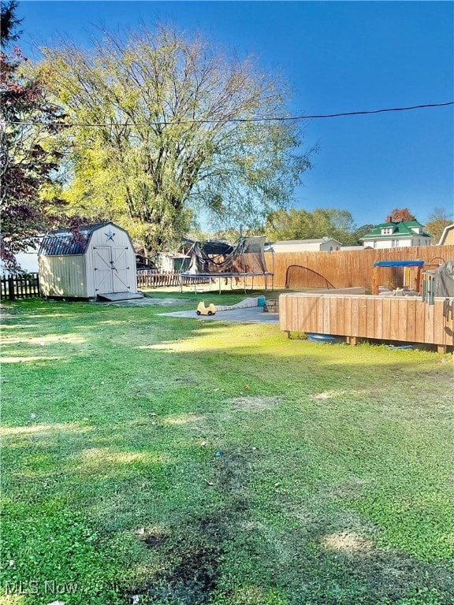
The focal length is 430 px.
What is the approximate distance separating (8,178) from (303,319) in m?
8.31

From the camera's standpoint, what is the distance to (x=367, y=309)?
20.9ft

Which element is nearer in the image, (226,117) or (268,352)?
(268,352)

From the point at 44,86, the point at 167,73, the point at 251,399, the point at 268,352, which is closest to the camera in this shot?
the point at 251,399

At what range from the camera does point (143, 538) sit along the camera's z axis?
79.0 inches

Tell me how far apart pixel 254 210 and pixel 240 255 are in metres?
4.16

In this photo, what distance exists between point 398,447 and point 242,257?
15.4 m

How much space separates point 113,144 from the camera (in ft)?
66.1

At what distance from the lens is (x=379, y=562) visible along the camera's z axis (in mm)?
1825

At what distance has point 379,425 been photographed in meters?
3.39

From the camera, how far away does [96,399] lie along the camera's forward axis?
4.11 m

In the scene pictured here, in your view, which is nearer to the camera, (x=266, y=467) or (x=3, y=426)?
(x=266, y=467)

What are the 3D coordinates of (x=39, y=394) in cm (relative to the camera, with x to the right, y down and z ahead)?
(-184, 90, 425)

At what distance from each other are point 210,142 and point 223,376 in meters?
16.9

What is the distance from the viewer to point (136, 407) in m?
3.87

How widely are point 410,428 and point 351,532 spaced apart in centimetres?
152

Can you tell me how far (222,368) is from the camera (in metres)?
5.40

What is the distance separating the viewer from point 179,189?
65.5 ft

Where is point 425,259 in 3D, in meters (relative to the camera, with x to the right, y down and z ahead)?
(7.91, -1.72, 17.30)

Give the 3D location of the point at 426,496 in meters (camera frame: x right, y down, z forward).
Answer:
(1.08, 1.05, 2.35)

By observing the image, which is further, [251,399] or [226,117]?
[226,117]

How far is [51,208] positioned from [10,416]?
10.8 meters

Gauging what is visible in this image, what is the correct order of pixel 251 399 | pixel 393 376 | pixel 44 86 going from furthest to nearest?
pixel 44 86, pixel 393 376, pixel 251 399
